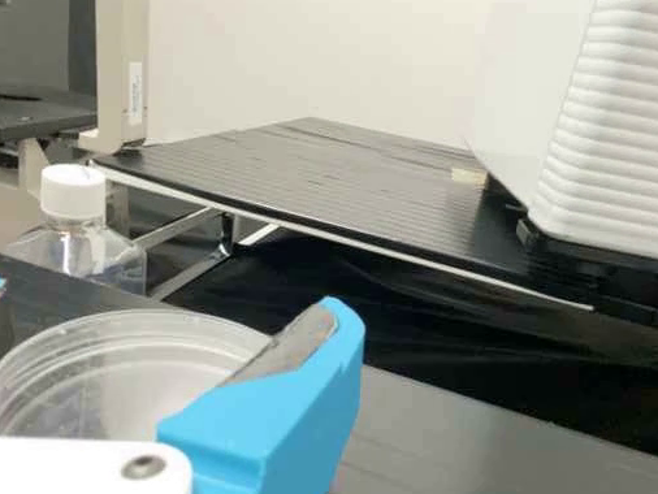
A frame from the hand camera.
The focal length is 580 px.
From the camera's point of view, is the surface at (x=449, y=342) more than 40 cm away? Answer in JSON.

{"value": true}

